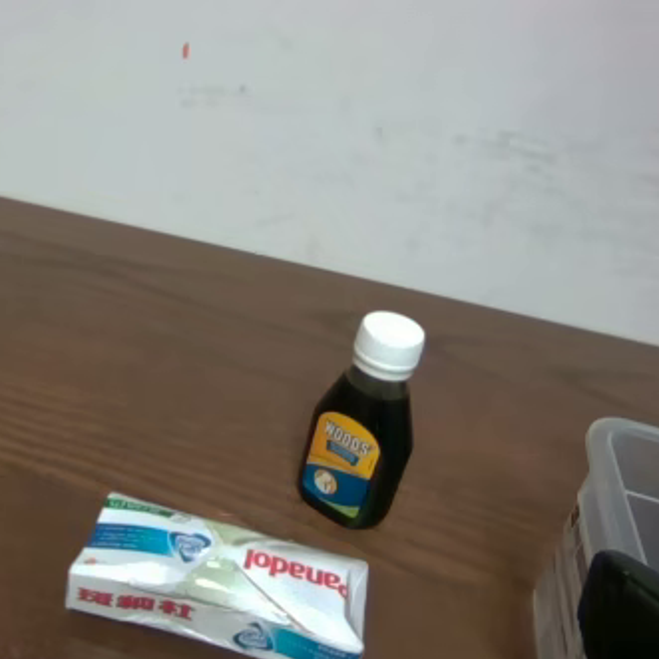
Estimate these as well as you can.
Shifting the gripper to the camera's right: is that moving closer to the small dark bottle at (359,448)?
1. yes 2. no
1
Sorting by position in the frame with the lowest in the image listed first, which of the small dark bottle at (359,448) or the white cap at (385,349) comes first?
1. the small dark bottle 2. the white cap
1
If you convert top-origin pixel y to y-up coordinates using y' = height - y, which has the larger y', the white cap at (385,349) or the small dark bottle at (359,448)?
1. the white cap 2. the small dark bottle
1
